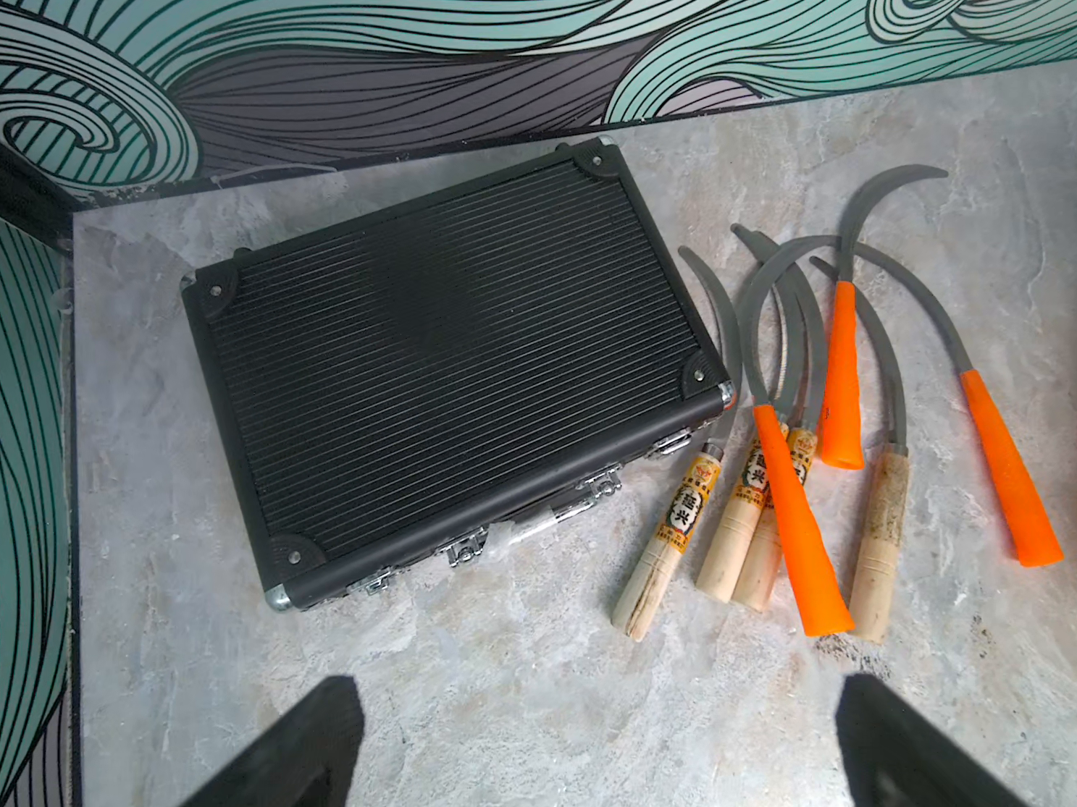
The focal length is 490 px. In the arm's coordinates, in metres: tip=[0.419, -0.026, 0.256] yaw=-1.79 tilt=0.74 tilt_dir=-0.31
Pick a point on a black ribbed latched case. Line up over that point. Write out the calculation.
Black ribbed latched case: at (463, 348)
Spot straight below the gripper: (568, 595)
Offset right in the image ≈ -0.067 m
Offset up in the image ≈ 0.142 m
Image right, in the arm's axes = (cos(yaw), sin(yaw)) = (cos(-1.79), sin(-1.79)) = (-0.217, -0.976)
Image up, in the arm's axes = (-sin(yaw), cos(yaw)) = (0.976, -0.217)
Move = offset right * image right + offset up * image up = -0.067 * (-0.217, -0.976) + 0.142 * (0.976, -0.217) = (0.153, 0.035) m
New position = tip + move = (0.419, -0.026) + (0.153, 0.035) = (0.572, 0.009) m
Distance to move = sqrt(0.153^2 + 0.035^2) = 0.157 m
Lined up already (within 0.02 m)? 0.157 >= 0.02, so no
